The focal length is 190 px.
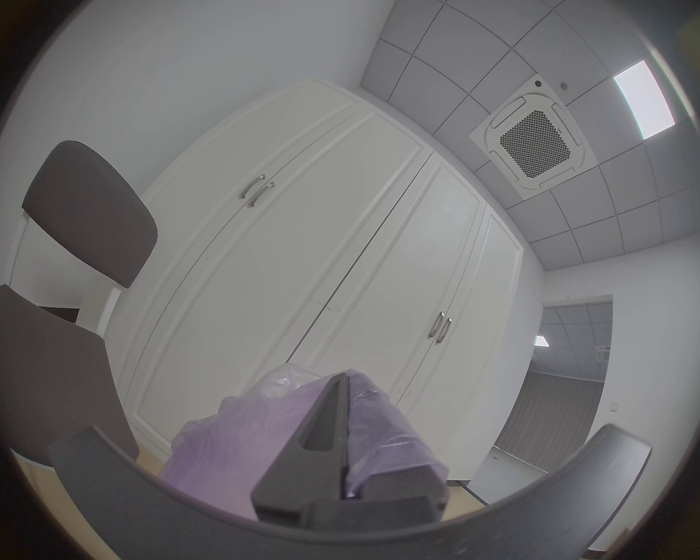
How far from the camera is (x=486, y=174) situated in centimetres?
156.2

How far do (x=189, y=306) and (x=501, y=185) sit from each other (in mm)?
2595

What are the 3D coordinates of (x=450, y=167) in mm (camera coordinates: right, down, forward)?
(502, -562, 782)

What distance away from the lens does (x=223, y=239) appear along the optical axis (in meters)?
0.500

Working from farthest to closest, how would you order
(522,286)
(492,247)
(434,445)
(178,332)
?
(522,286)
(492,247)
(434,445)
(178,332)

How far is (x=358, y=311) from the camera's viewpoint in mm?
580

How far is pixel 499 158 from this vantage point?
1.319 meters

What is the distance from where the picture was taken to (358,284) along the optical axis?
59.0cm

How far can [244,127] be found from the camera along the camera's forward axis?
55.6cm

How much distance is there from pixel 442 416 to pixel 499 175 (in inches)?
85.95

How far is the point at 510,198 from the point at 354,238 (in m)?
2.150

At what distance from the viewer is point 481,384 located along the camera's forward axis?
26.76 inches

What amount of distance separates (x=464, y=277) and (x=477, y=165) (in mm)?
1697

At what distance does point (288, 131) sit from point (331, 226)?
44.6 cm

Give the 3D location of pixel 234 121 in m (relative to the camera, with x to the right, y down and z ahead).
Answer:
(-0.467, -0.649, 0.548)

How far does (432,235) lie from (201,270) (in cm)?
81.2

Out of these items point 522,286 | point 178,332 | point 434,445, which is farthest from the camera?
point 522,286

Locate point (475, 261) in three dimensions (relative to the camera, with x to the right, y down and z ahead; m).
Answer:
(0.557, -0.086, 0.741)

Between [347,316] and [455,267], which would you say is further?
[455,267]

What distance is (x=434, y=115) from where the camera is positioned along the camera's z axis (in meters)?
1.384

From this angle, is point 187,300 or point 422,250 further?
point 422,250

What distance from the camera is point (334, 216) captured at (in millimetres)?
599

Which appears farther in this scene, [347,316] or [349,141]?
[349,141]
